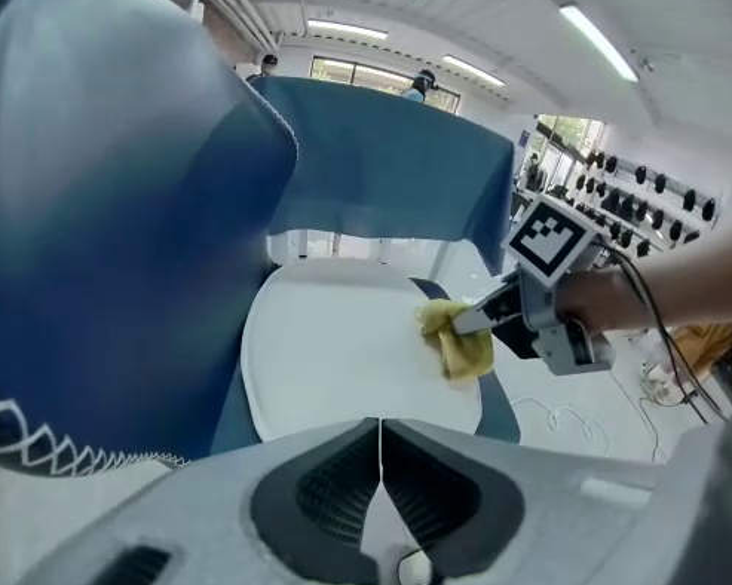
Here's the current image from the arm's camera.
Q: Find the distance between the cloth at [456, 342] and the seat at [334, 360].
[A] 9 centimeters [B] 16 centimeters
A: B
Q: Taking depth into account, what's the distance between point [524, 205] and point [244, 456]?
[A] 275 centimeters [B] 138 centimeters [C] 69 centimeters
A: A
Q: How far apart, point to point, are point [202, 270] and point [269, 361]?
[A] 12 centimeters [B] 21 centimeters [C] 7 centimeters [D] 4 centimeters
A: A
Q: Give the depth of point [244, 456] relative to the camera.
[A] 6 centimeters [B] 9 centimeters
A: A
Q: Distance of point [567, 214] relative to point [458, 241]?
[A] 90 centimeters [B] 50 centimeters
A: B
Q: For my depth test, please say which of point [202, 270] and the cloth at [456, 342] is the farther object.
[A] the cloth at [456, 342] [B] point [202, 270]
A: A
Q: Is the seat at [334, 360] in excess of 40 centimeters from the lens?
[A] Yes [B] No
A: B
